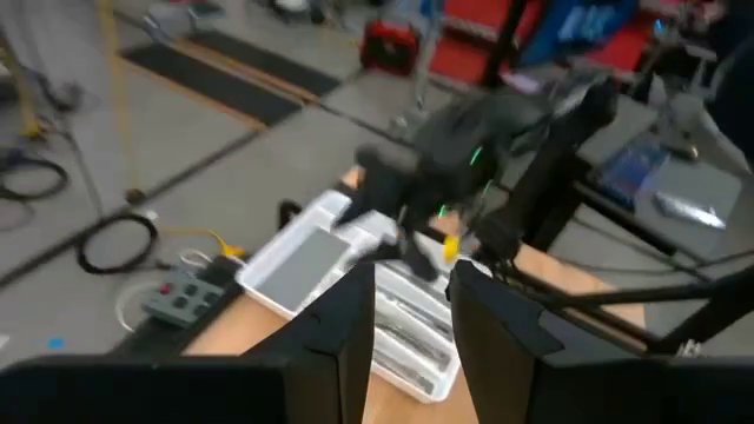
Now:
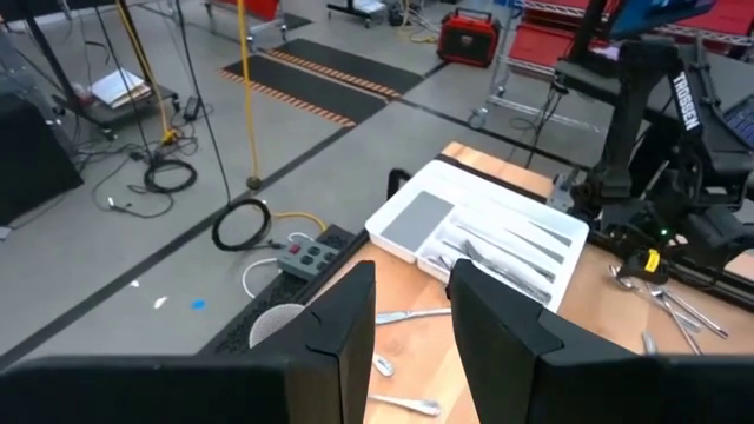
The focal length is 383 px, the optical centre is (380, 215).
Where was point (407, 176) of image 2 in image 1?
[297, 209]
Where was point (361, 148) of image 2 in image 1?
[271, 156]
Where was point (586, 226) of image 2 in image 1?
[489, 273]
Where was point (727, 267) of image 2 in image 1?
[618, 312]
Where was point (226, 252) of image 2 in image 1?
[98, 276]
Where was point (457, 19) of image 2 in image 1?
[381, 26]
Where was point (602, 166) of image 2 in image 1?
[505, 212]
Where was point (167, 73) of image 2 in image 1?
[38, 52]
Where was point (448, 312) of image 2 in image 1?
hidden
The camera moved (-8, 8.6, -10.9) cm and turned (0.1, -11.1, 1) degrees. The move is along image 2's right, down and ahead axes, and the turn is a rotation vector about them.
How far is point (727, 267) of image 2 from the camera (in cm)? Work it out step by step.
In image 1: (618, 312)
Lens distortion: small
Corrected for the turn = (618, 312) rotated by (-0.1, 11.1, -1) degrees = (739, 323)
Parallax in y = 323 - 267 = 56 px
Pixels from centre = 323 - 215 = 108 px
Depth = (focal length * move down - pixels from centre * move ahead) / parallax = (383 * 8.6 - 108 * (-10.9)) / 56 = (3293.8 - (-1177.2)) / 56 = 4471 / 56 = 79.8 cm
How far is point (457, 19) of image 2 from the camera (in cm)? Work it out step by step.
In image 1: (381, 26)
Lens distortion: small
Corrected for the turn = (381, 26) rotated by (-0.1, 11.1, -1) degrees = (453, 23)
Parallax in x = 453 - 457 = -4 px, too small to triangulate
Depth ~ 357.7 cm
